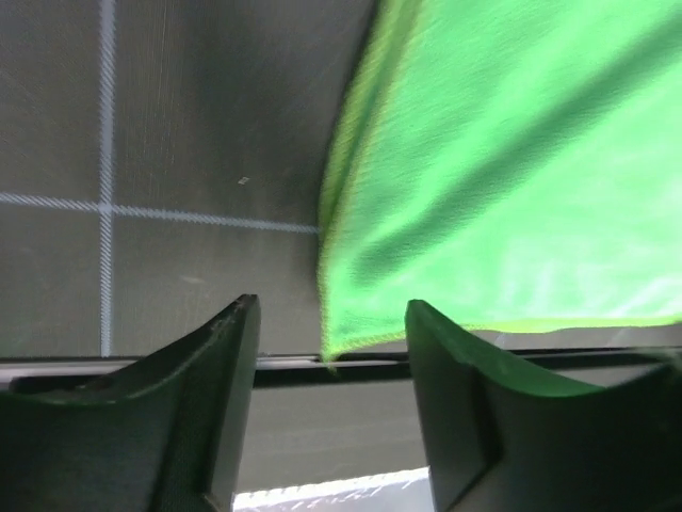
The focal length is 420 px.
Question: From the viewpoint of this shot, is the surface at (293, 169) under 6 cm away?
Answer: No.

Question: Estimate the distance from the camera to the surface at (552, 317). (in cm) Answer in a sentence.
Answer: The range from the camera to the surface at (552, 317) is 25.1 cm.

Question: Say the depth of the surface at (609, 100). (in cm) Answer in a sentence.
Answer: From the viewpoint of this photo, the surface at (609, 100) is 16.6 cm away.

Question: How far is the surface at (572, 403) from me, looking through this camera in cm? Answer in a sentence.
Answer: The surface at (572, 403) is at a depth of 4.6 cm.

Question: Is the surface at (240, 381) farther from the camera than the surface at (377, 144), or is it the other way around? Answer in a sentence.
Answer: When the surface at (240, 381) and the surface at (377, 144) are compared by camera distance, the farther is the surface at (377, 144).

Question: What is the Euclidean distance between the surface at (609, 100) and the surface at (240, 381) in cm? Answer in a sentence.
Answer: A straight line from the surface at (609, 100) to the surface at (240, 381) would be 17.5 cm long.

